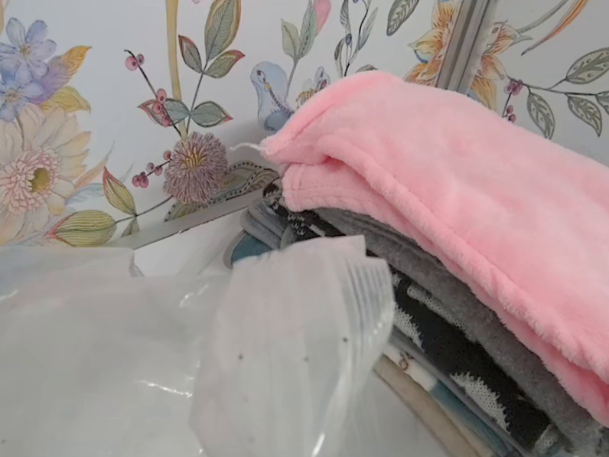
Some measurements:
What is the depth value of the spot at <292, 77>?
Answer: Approximately 658mm
Which object has the greater depth, the spot at <72, 156> or the spot at <464, 337>?
Answer: The spot at <72, 156>
What distance separates the spot at <50, 251> from the camera?
Answer: Approximately 512mm
in the picture how much farther away the spot at <106, 199> is than the spot at <122, 11>
Answer: Approximately 70mm
Measure the spot at <122, 11> to the spot at <328, 161>, straight line.
Answer: Approximately 233mm
If you measured straight from the spot at <106, 199> to the spot at <464, 337> with a ruler, what would you get?
Answer: Approximately 377mm
The spot at <328, 161> — depth?
Answer: Approximately 397mm
